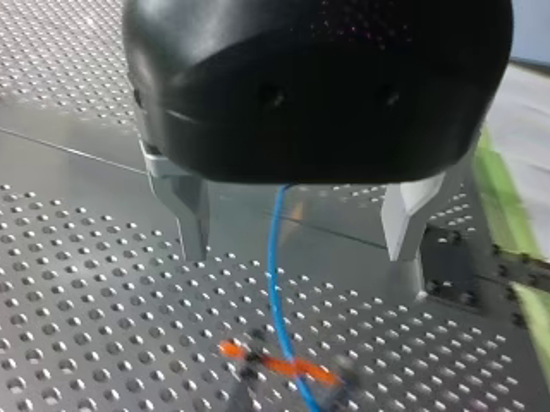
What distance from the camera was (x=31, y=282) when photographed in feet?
1.112

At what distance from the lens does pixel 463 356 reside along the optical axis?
15.26 inches

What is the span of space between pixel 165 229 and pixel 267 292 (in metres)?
0.096

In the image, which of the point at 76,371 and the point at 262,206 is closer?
the point at 76,371

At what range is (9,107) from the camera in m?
0.483

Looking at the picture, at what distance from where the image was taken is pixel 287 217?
463 mm

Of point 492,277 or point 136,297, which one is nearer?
point 136,297

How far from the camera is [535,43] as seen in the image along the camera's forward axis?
1.101m

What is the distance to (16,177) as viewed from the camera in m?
0.410

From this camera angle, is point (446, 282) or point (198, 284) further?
point (446, 282)

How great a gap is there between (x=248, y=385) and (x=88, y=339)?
0.102 meters

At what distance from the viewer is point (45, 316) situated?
0.319m

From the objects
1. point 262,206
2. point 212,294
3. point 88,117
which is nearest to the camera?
point 212,294

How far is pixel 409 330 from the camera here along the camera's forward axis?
39.2cm

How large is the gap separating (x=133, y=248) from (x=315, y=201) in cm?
18.4

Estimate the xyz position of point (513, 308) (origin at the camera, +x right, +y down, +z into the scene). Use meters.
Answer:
(0.201, 0.087, 0.446)

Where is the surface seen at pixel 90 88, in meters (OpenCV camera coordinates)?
(-0.194, -0.123, 0.548)

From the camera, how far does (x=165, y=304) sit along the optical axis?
35.1 cm

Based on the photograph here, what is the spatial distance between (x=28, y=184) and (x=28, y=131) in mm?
77

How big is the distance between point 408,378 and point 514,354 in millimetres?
103

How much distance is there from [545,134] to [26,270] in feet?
2.441

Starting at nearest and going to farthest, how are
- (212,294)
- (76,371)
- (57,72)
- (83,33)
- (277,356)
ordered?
(76,371) → (277,356) → (212,294) → (57,72) → (83,33)

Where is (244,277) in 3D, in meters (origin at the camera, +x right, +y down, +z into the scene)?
(-0.023, 0.054, 0.391)
